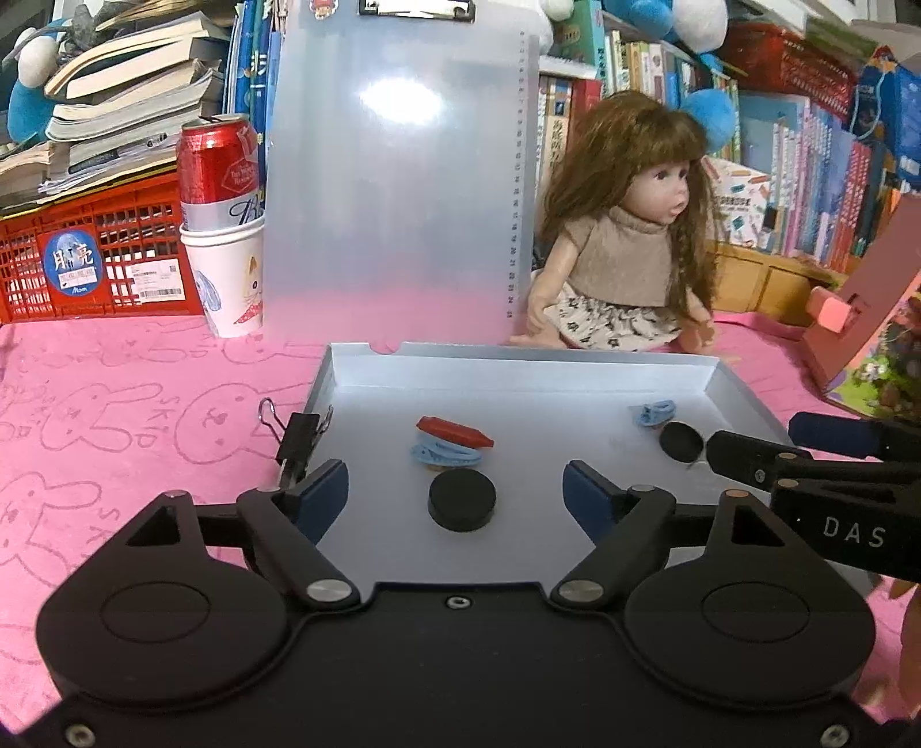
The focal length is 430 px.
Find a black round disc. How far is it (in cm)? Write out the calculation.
Pixel: (461, 494)
Edges: (429, 500), (495, 500)
Size in the image = 495 - 429 = 66 px
Actual size ≈ 3.2 cm
Depth = focal length · actual size / size in the image = 430 · 3.2 / 66 = 20.8 cm
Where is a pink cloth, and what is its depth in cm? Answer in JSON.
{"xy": [116, 413], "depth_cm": 23.4}
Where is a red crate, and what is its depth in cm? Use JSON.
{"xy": [132, 221], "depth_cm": 31.0}
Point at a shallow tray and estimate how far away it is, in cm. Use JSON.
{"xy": [551, 408], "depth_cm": 28.1}
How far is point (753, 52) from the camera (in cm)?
36.1
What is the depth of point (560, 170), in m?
0.324
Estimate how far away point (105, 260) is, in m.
0.325
